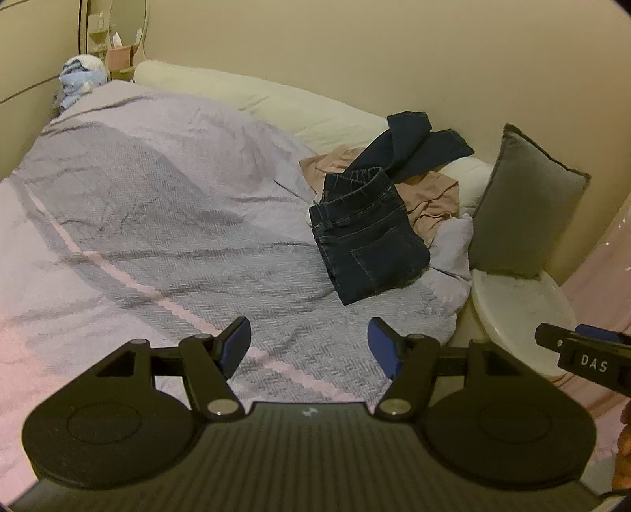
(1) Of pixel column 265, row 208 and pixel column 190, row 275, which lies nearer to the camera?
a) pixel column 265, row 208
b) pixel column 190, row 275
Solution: b) pixel column 190, row 275
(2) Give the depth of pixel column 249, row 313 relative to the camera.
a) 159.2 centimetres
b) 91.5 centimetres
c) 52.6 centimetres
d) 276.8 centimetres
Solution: c) 52.6 centimetres
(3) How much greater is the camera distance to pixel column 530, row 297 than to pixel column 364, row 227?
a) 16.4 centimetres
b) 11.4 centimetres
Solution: b) 11.4 centimetres
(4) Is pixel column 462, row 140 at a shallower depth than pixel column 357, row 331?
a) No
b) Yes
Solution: a) No
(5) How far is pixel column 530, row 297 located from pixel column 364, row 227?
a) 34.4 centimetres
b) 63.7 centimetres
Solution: b) 63.7 centimetres
